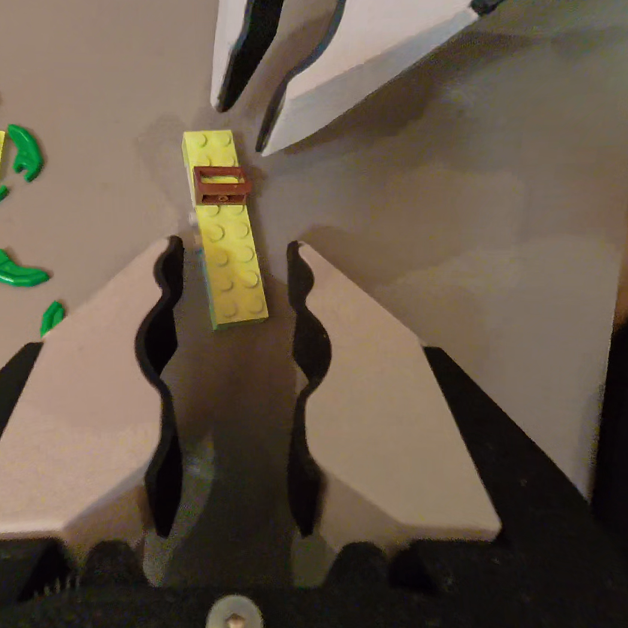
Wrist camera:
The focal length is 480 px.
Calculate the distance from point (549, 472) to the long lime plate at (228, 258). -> 4.0 inches
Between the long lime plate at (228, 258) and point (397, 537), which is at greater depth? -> The long lime plate at (228, 258)
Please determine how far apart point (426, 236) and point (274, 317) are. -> 2.7 inches
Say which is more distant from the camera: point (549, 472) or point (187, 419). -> Point (187, 419)
